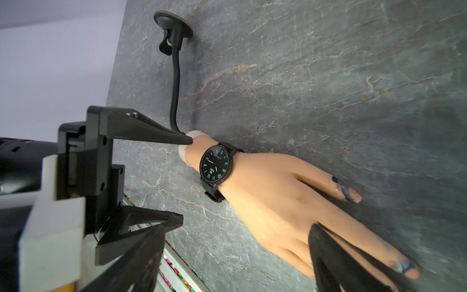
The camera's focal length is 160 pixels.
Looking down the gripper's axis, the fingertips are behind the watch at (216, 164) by 3.5 inches.
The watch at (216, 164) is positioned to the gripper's left.
